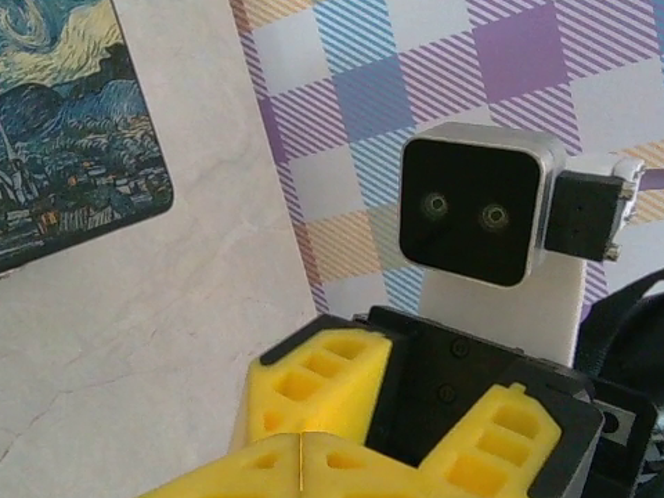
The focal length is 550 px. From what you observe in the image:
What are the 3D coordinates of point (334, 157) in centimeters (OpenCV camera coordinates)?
(0.2, -12.2, 72.6)

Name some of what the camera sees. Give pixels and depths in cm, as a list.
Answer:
- painted case [3,132]: 21.0 cm

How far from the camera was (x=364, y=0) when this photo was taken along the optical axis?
0.667 metres

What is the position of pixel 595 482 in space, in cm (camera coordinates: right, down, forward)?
(7.4, 6.5, 15.4)

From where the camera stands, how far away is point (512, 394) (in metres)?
0.138

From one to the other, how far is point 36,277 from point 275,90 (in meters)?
0.485

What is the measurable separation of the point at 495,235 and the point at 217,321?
1.193 feet

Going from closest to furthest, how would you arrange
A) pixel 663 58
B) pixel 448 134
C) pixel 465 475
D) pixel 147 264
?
pixel 465 475 < pixel 448 134 < pixel 147 264 < pixel 663 58

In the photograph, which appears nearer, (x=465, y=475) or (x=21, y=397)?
(x=465, y=475)

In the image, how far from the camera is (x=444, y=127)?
0.549ft

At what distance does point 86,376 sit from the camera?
331 mm

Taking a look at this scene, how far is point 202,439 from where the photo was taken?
43.0 centimetres

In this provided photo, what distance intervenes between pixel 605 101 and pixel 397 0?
0.263m

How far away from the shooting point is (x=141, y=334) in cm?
38.6

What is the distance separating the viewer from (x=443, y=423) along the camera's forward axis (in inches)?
6.67

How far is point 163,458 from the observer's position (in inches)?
15.08

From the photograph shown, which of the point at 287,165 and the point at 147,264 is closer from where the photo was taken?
the point at 147,264

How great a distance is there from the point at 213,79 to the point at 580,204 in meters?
0.485
